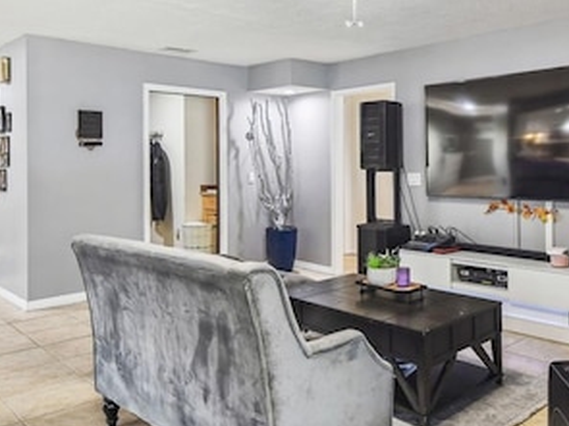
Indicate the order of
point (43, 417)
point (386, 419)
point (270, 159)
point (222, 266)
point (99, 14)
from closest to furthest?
point (222, 266) < point (386, 419) < point (43, 417) < point (99, 14) < point (270, 159)

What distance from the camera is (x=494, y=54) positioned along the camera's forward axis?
445cm

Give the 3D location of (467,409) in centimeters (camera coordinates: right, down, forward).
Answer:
(92, 97, 280)

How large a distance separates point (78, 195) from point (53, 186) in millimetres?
223

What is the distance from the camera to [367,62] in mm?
5694

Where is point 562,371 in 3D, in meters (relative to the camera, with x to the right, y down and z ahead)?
(0.86, 0.49, 1.69)

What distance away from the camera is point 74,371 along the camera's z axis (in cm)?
379

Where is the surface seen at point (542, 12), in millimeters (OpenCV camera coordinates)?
(1882, -1463, 3781)

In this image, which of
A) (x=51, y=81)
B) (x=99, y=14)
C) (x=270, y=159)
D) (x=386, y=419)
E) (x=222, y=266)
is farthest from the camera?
(x=270, y=159)

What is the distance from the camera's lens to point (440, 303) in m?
2.98

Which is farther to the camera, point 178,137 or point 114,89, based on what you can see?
point 178,137

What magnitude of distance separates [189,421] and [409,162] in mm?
3588

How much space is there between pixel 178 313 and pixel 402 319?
3.58 ft

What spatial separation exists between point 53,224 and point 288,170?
2.43m

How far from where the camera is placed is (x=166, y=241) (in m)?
7.59

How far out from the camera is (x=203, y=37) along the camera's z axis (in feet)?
16.3

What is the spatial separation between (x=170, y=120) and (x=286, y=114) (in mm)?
1639

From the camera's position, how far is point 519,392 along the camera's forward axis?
295 centimetres

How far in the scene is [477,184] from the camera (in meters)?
4.59

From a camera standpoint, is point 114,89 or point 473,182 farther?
point 114,89

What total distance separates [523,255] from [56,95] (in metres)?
4.13

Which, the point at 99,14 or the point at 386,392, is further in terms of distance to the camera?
the point at 99,14

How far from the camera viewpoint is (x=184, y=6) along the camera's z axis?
3965mm
